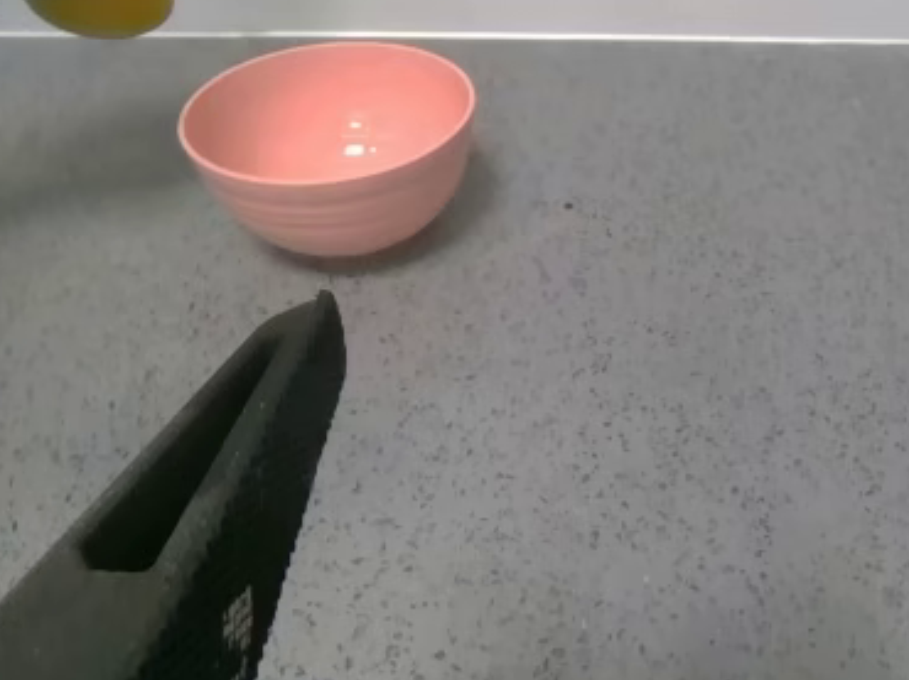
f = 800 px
- will need to grip the bowl @ (x=323, y=131), how wide is it
In inches, please. Answer in JSON.
- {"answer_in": 5.4}
- Which sits closer to the camera, the bowl @ (x=323, y=131) or the orange liquid @ (x=121, y=11), in this frame? Answer in JSON.
- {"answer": "orange liquid"}
- how far away is the bowl @ (x=323, y=131) from the orange liquid @ (x=121, y=11)
In inches, please. Answer in JSON.
- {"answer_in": 4.4}
